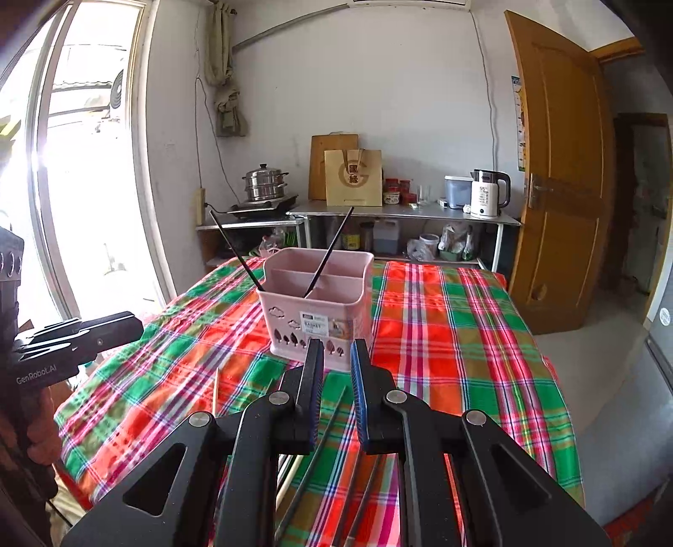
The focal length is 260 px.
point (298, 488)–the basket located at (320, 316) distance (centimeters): 20.5
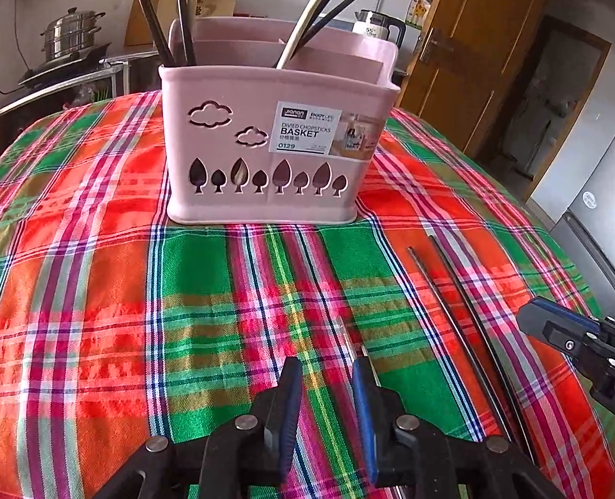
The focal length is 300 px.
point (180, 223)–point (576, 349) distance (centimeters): 25.7
